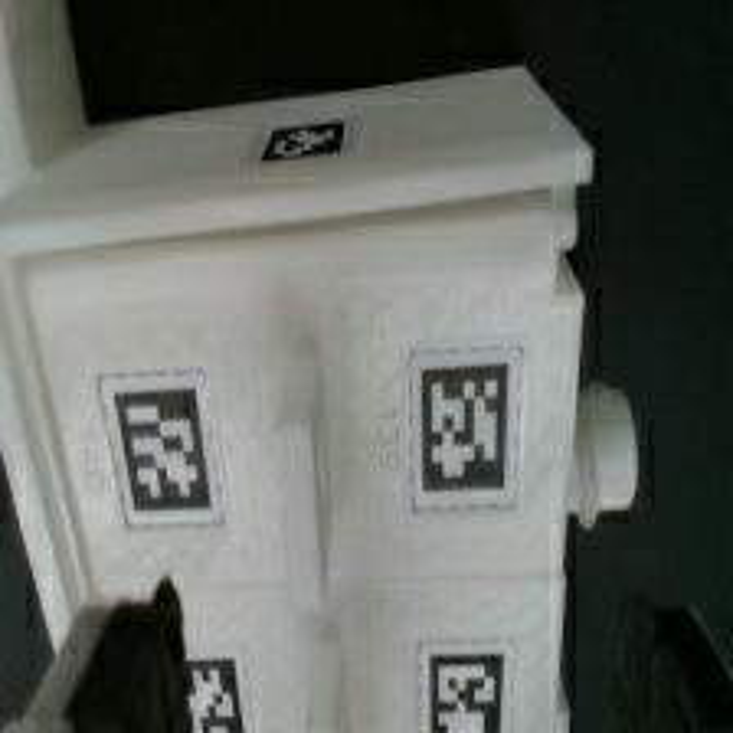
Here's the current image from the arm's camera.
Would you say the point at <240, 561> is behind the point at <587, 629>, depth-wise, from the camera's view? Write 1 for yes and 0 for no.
0
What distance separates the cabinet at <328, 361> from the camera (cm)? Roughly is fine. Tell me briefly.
The cabinet at <328, 361> sits 12 centimeters from the camera.
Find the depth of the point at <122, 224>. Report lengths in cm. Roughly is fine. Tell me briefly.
Measured from the camera, the point at <122, 224> is 11 centimeters away.
